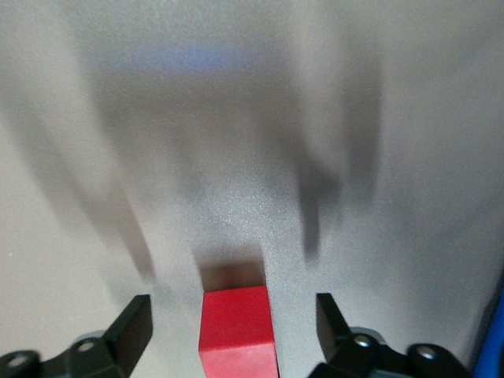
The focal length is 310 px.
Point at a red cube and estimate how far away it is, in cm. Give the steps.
Pixel: (236, 330)
Edge pixels: (199, 339), (272, 331)
Apparent span = √((272 − 199)² + (339 − 331)²) = 73 px
Real span ≈ 3.3 cm
Depth = focal length × real span / apparent span = 310 × 3.3 / 73 = 14.0 cm
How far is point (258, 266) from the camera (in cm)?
16.3
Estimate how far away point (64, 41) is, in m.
0.108
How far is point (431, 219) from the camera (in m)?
0.158
